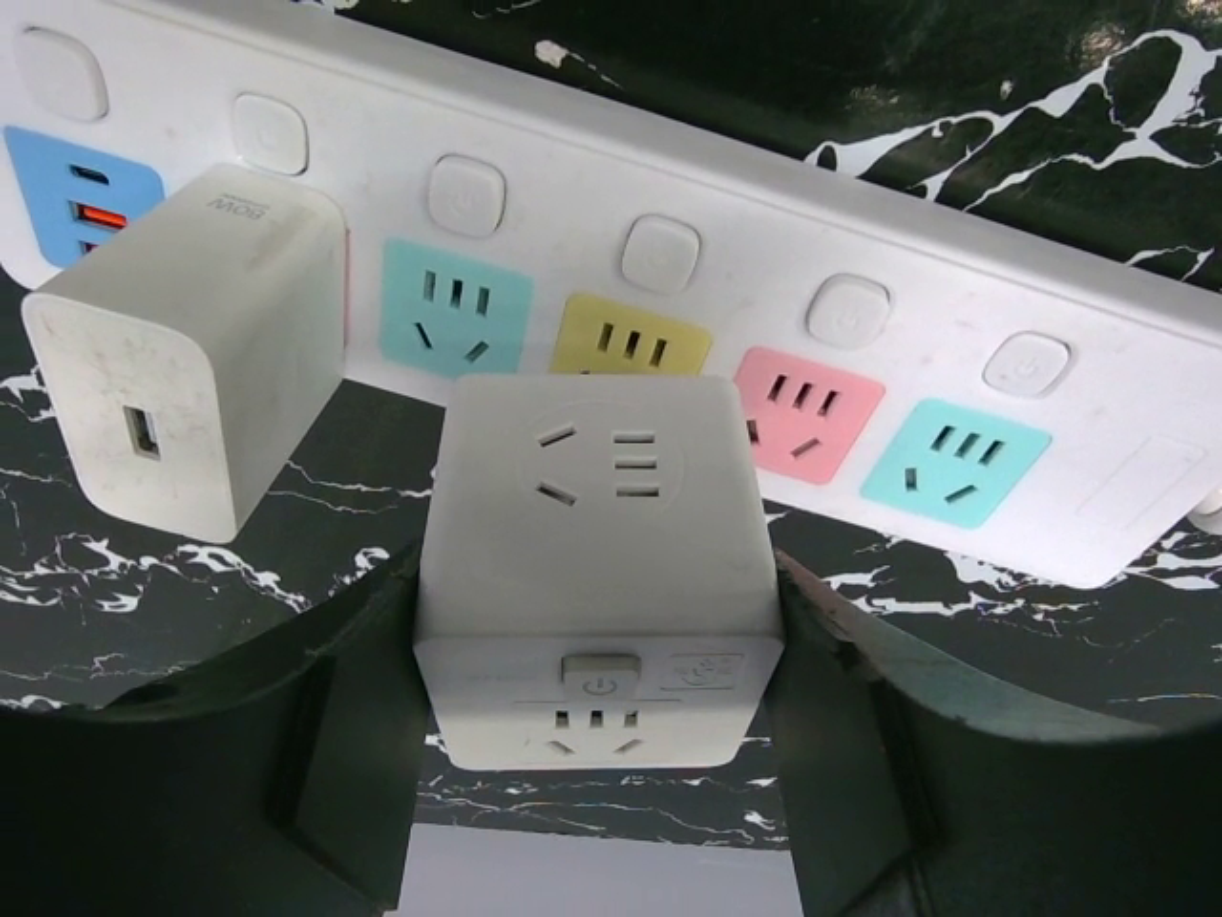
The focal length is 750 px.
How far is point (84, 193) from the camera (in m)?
0.17
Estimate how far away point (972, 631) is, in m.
0.27
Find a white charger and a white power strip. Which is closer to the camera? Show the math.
White charger: at (188, 342), depth ≈ 11.8 cm
White power strip: at (965, 383), depth ≈ 16.5 cm
Depths: 11.8 < 16.5
Closer: white charger
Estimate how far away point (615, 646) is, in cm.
11.5
